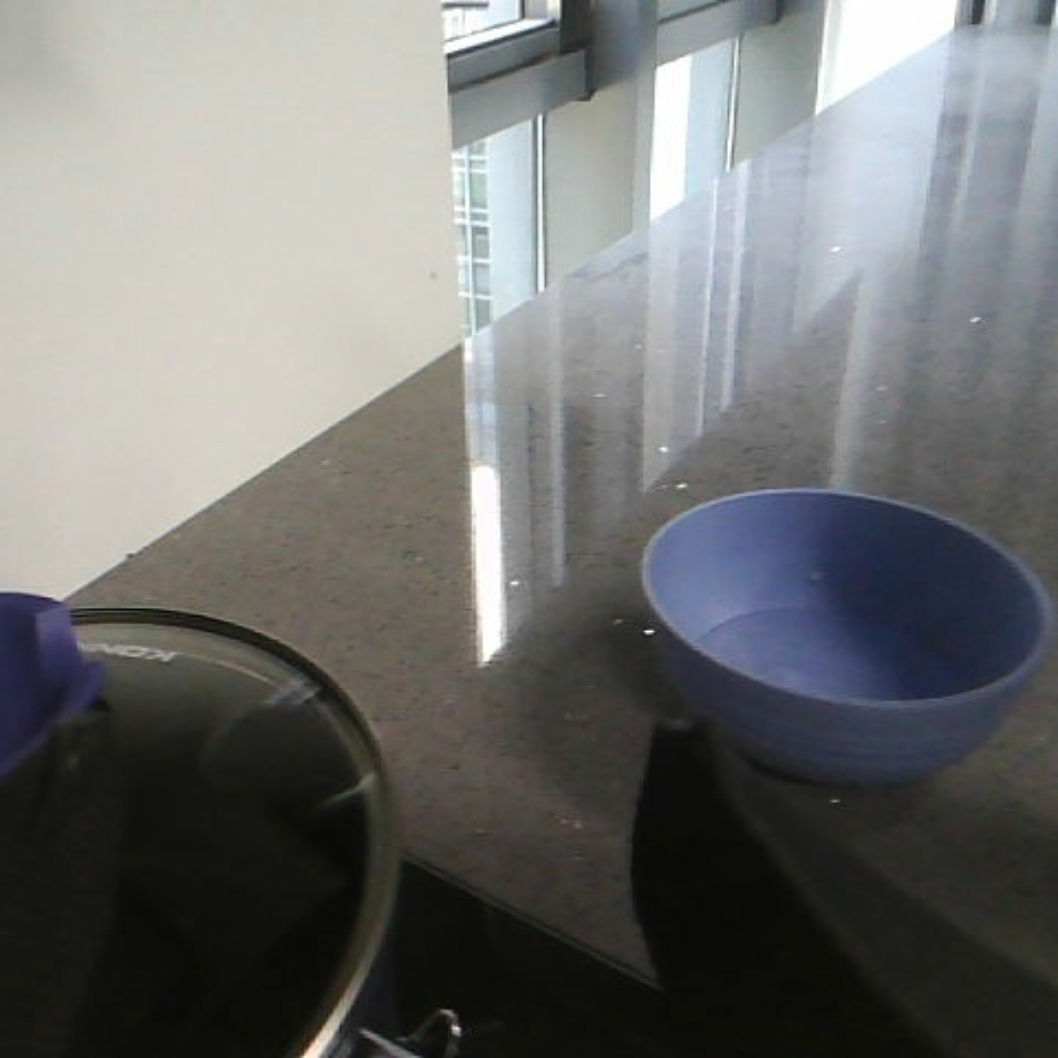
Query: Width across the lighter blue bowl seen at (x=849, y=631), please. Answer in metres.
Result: Maybe 0.139 m.
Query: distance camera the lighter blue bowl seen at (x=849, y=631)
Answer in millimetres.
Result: About 492 mm from the camera.
